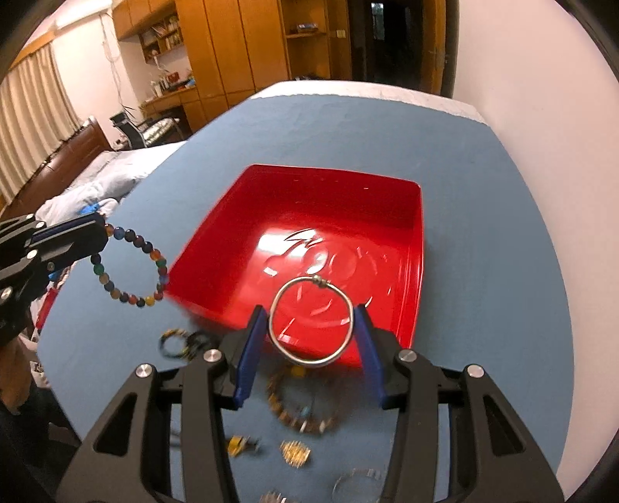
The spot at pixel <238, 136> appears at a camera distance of 55.0 centimetres.
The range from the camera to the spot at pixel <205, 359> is 7.3 centimetres.
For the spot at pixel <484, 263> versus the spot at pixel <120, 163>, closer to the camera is the spot at pixel <484, 263>.
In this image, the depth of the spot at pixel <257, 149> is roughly 48.4 centimetres.
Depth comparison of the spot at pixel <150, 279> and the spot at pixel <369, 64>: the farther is the spot at pixel <369, 64>.
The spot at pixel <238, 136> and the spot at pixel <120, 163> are 182.3 centimetres apart.
